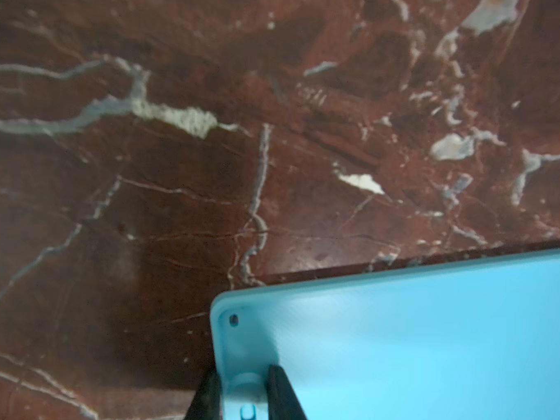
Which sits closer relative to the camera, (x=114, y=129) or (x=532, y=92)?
(x=114, y=129)

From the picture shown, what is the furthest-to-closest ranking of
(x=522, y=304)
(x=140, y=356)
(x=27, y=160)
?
(x=522, y=304), (x=140, y=356), (x=27, y=160)

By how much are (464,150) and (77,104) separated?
4.12 inches

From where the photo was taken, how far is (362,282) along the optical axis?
93 mm

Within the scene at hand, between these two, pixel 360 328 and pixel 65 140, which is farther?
pixel 360 328

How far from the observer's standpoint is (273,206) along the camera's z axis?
80 mm

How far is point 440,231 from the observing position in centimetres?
9.5

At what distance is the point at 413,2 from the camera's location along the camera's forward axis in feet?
0.242

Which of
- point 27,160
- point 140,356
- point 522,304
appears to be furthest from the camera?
point 522,304

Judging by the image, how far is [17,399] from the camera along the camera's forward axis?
0.078 m

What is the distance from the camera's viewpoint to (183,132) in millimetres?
69

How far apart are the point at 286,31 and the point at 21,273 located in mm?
93

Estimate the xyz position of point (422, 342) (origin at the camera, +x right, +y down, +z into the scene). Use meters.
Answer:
(0.050, 0.044, 0.104)

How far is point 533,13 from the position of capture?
0.082 meters

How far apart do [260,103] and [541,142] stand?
8.5cm

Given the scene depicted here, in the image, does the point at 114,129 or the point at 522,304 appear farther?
the point at 522,304

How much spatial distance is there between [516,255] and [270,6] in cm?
10.8

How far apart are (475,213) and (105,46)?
113 mm

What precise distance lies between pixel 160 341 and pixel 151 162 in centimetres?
5.4

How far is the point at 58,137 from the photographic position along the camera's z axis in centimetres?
6.2

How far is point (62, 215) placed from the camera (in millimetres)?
67

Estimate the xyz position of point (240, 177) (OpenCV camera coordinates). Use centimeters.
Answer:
(-1.1, -0.8, 7.5)

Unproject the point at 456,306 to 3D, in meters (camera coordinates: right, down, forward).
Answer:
(0.060, 0.031, 0.103)
